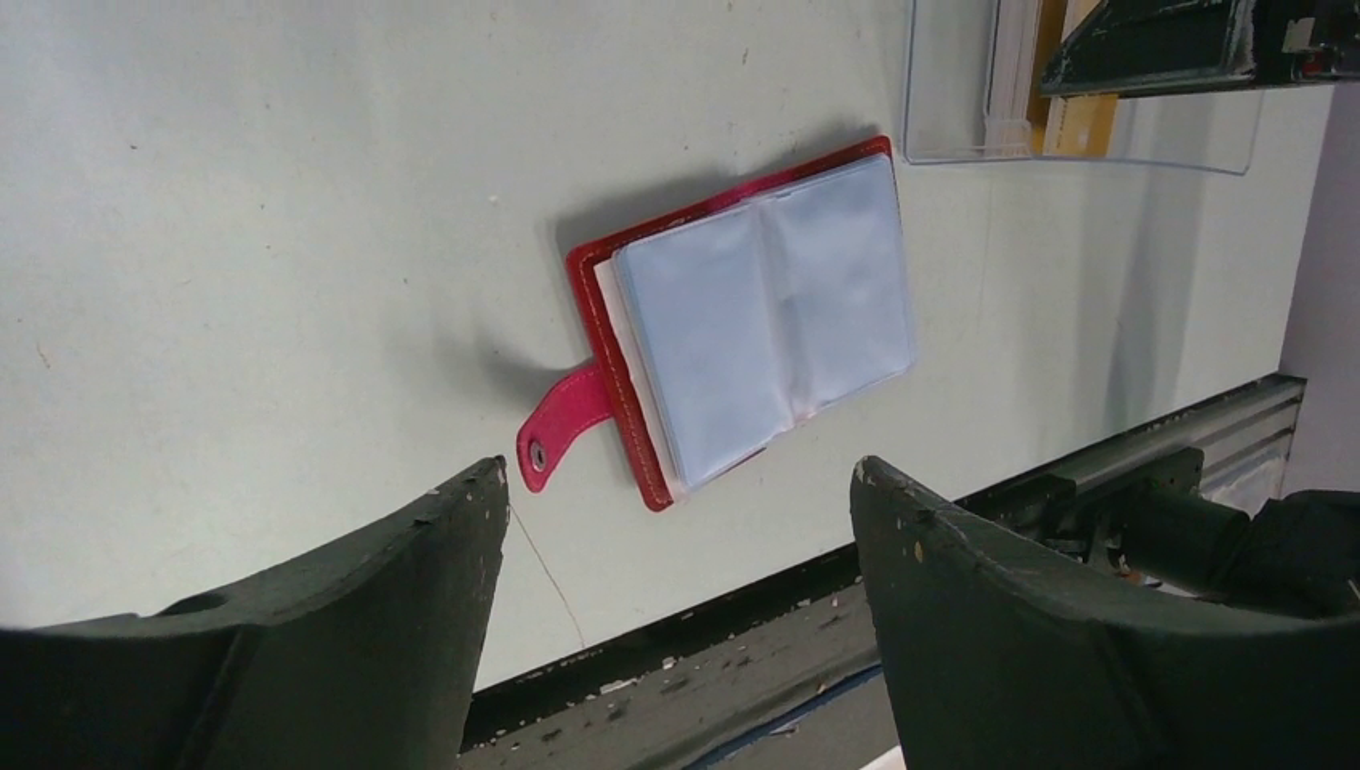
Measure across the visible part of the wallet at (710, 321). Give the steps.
True size ≈ 9.9 cm
Edges: (670, 214), (759, 451)
Size in pixels = √((759 − 670)² + (451 − 214)²) = 253 px
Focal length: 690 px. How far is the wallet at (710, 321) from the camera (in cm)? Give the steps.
Distance = focal length × true size ÷ size in pixels = 690 × 9.9 ÷ 253 = 27.0 cm
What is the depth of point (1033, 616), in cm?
7.1
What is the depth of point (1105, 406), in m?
0.454
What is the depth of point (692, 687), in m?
0.303
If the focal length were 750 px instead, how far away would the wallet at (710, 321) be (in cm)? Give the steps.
Distance = focal length × true size ÷ size in pixels = 750 × 9.9 ÷ 253 = 29.3 cm
